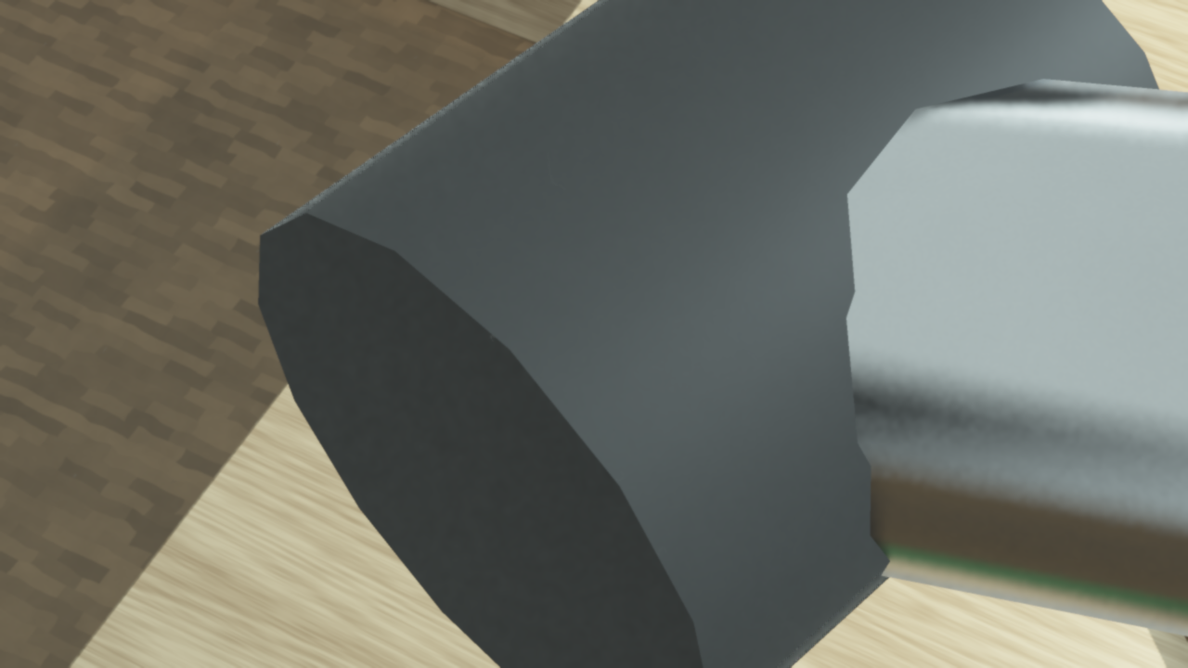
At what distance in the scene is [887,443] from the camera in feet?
1.021

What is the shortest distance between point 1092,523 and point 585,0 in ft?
3.125

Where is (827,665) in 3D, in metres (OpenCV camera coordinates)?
(0.105, 0.149, 0.977)

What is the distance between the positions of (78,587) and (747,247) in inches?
63.43

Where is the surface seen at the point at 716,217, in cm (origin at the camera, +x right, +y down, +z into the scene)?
(1.7, -1.6, 30.8)

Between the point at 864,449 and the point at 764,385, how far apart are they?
21 millimetres

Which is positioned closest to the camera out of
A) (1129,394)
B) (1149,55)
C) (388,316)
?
(1129,394)

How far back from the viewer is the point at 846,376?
311 mm

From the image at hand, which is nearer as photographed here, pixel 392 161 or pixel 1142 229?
pixel 1142 229

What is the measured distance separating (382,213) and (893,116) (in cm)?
7.6

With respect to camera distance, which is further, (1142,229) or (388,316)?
(388,316)

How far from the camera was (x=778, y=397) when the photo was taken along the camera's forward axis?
0.305 m

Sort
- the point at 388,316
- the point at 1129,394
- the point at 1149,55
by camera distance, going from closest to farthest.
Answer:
1. the point at 1129,394
2. the point at 388,316
3. the point at 1149,55

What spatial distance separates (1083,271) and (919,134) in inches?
1.38

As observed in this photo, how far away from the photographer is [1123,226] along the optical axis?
0.298 m

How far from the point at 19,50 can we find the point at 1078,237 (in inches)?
80.18

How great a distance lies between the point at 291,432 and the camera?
105.6 cm

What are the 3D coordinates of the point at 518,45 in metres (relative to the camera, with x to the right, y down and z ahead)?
(-0.077, -0.292, 2.205)

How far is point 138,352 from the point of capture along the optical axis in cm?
198.2

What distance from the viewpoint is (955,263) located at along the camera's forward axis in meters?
0.306

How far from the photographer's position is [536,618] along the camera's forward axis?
1.146ft

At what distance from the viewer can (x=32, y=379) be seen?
196.5 cm
